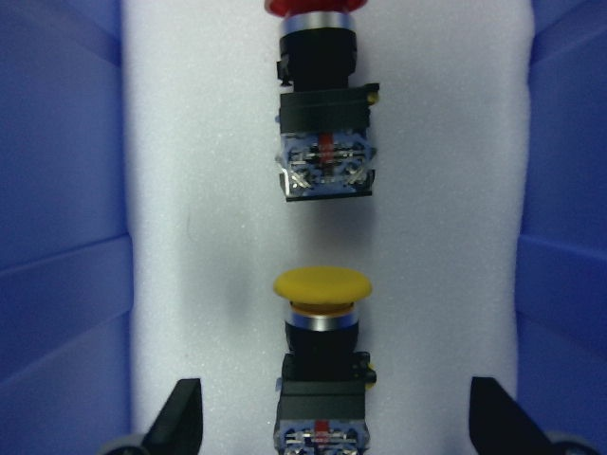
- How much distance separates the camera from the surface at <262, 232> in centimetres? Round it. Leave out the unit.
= 19
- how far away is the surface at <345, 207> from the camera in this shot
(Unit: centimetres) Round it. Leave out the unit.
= 19
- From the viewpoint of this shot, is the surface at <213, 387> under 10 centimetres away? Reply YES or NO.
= NO.
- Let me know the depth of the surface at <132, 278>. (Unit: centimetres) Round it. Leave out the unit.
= 19
